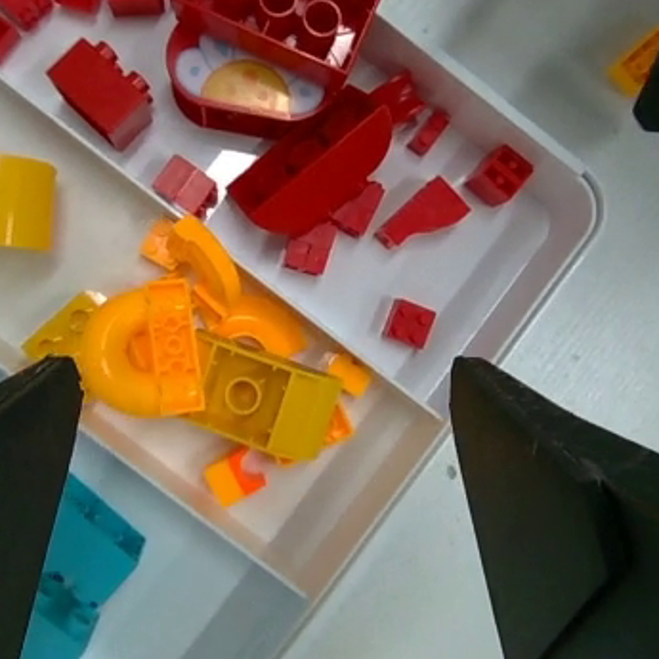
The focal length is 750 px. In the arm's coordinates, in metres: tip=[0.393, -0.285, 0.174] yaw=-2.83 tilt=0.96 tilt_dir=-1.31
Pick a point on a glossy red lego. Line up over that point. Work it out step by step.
Glossy red lego: pixel (111, 98)
Going straight down, the gripper lands at: (248, 360)
Error right in the picture ≈ -0.048 m
Error up in the picture ≈ 0.093 m
Picture right, in the arm's axes = (cos(yaw), sin(yaw)) = (cos(-2.83), sin(-2.83)) = (-0.952, -0.307)
Picture up, in the arm's axes = (-sin(yaw), cos(yaw)) = (0.307, -0.952)
Move = error right · picture right + error up · picture up = -0.048 · (-0.952, -0.307) + 0.093 · (0.307, -0.952) = (0.074, -0.074) m
Target = tip + move = (0.393, -0.285) + (0.074, -0.074) = (0.467, -0.359) m
Distance to move = √(0.074² + (-0.074)²) = 0.105 m
Lined up to begin with (within 0.02 m)? 0.105 ≥ 0.02, so no
